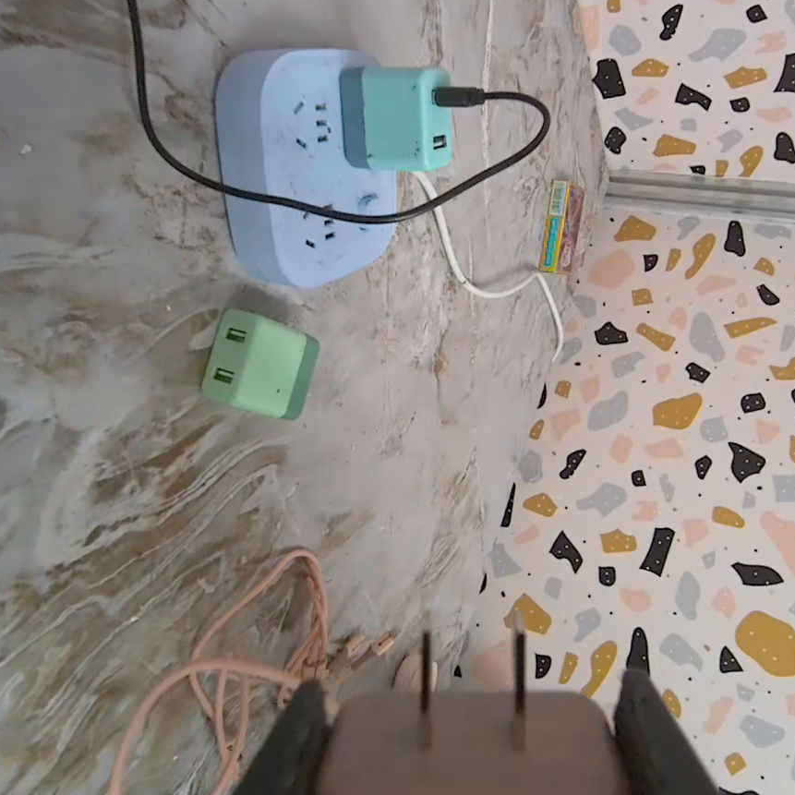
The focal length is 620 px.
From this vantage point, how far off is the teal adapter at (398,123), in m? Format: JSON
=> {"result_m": 0.274}
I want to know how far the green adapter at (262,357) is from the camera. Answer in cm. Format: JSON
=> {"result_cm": 28.2}
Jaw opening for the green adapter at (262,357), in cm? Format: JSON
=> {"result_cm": 4.8}
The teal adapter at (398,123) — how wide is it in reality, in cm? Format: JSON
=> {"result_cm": 4.9}
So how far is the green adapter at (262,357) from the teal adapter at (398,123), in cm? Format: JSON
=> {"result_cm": 11.5}
